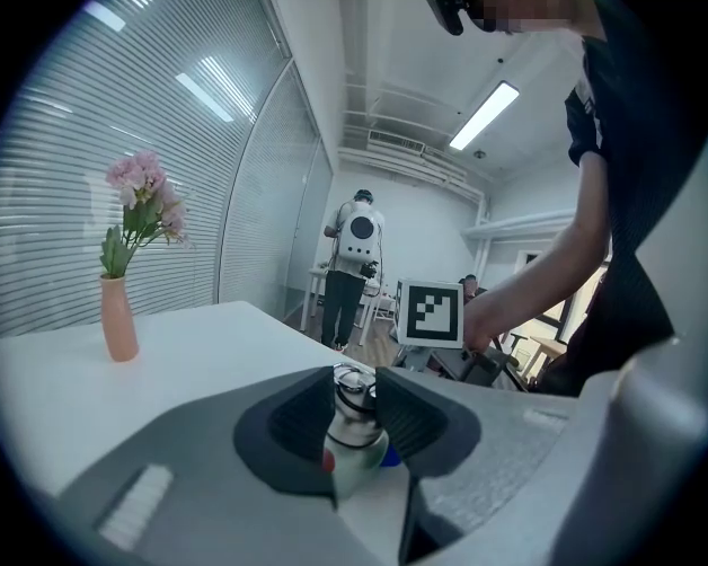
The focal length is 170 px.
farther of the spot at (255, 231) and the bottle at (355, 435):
spot at (255, 231)
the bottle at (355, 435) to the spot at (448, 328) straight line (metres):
0.12
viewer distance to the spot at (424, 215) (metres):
2.91
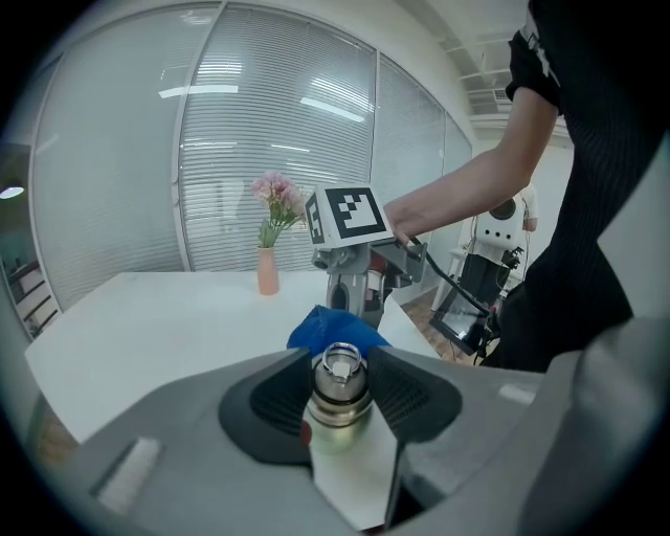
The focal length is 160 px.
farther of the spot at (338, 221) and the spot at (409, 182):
spot at (409, 182)
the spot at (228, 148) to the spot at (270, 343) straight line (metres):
0.83
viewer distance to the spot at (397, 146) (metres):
0.97
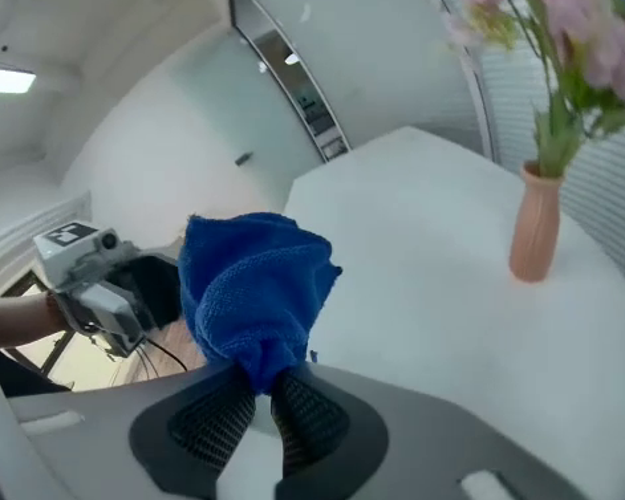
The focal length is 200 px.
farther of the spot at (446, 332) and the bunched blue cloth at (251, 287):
spot at (446, 332)
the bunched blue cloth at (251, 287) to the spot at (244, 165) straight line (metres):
2.49
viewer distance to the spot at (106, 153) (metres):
1.65
